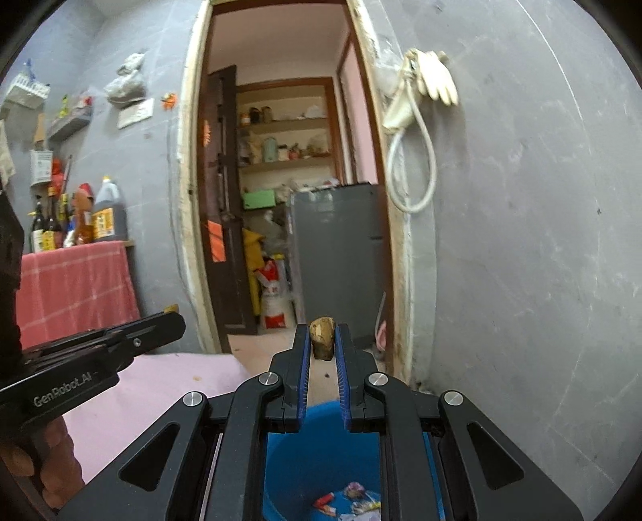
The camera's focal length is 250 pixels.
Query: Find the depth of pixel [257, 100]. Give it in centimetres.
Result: About 185.4 cm.
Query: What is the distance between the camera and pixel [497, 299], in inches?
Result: About 19.6 in.
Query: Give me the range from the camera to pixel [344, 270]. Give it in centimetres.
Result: About 118.0 cm.
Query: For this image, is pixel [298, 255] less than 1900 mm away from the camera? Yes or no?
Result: Yes.
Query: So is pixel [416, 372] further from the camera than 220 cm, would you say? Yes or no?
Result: No.
